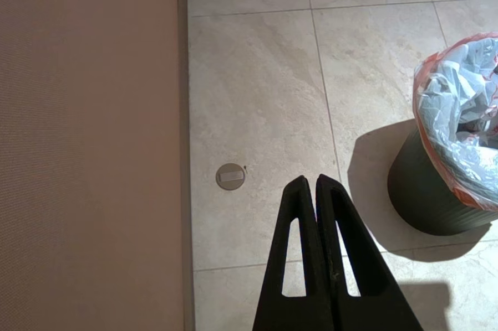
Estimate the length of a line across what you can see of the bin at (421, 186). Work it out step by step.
Physical size ≈ 17.6 cm
Opposite edges: (394, 160), (468, 230)
Size in the image = sqrt((468 - 394)^2 + (230 - 160)^2) = 102 px
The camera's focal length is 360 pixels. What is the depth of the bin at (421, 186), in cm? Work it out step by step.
Depth = focal length * physical size / size in the image = 360 * 17.6 / 102 = 62.1 cm
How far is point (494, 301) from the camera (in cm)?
65.1
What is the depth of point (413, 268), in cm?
67.0
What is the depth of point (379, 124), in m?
0.791
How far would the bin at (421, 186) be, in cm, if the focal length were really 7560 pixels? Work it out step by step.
Depth = focal length * physical size / size in the image = 7560 * 17.6 / 102 = 1304.5 cm
